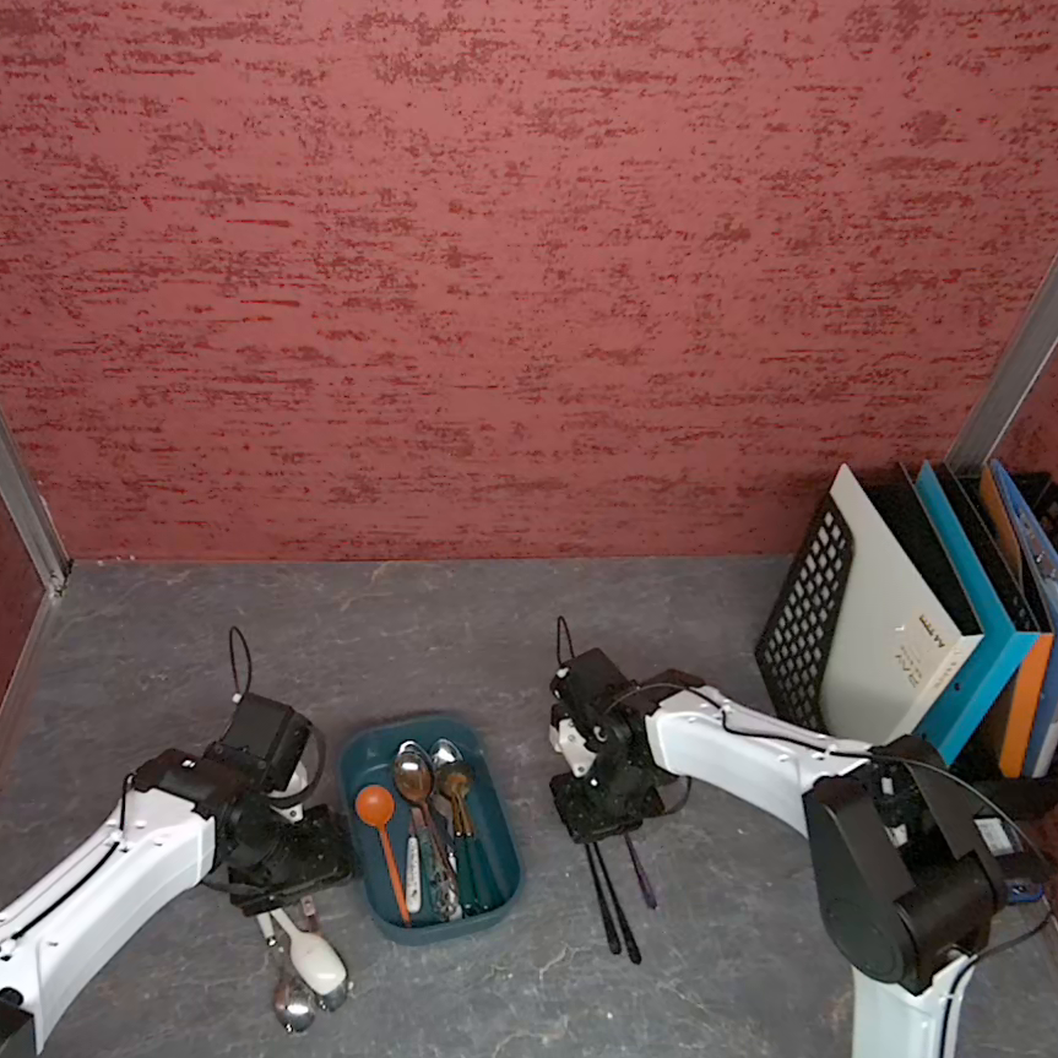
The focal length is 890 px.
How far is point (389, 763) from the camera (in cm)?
101.6
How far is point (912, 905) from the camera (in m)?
0.525
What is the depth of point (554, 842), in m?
0.972
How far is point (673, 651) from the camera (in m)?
1.150
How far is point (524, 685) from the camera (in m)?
1.106
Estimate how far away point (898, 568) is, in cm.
81.4
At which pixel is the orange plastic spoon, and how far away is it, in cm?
(376, 807), 98.3 cm
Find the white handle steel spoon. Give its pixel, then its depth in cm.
(414, 774), 99.1 cm
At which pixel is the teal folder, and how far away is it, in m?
(1004, 638), 0.767 m
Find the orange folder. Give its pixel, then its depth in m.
(1015, 764), 0.933 m
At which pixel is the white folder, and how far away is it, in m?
(896, 631), 0.829 m
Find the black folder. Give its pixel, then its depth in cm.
(899, 494), 88.9 cm
